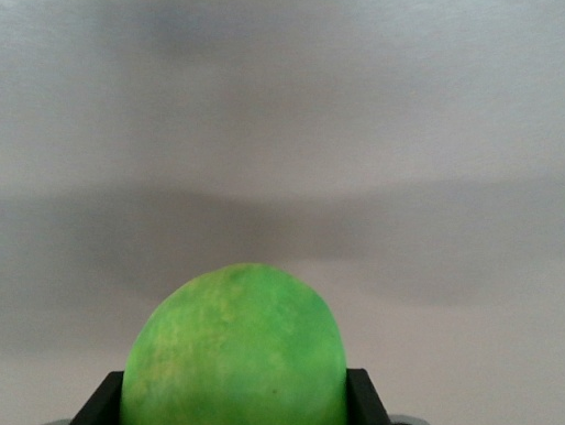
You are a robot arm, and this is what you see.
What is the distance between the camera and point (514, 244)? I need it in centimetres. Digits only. 24.0
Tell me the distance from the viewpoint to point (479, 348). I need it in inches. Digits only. 10.9
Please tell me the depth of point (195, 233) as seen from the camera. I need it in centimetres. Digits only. 25.3
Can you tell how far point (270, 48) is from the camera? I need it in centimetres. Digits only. 20.1
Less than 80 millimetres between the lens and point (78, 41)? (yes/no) no
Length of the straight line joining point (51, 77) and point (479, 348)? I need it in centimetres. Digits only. 30.0
